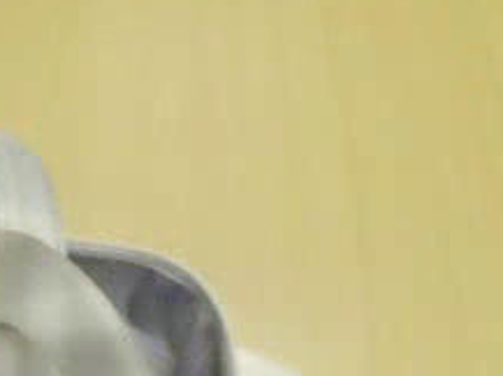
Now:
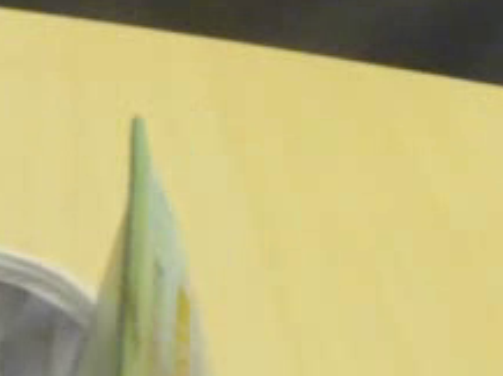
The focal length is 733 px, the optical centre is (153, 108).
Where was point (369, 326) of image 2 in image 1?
[425, 265]
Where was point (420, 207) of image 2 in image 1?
[493, 142]
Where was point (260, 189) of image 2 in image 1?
[355, 125]
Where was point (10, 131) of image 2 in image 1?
[137, 71]
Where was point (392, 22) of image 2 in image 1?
out of view
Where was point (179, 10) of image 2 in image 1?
out of view
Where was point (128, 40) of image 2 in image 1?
out of view
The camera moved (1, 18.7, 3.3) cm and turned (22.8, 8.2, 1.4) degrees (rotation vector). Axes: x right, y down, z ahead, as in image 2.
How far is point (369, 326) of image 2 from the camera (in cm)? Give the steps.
In image 1: (425, 265)
Lens distortion: too large to triangulate
Depth by eye: about 44.8 cm
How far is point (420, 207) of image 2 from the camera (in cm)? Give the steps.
In image 1: (493, 142)
Lens distortion: too large to triangulate
Depth by eye: about 57.5 cm
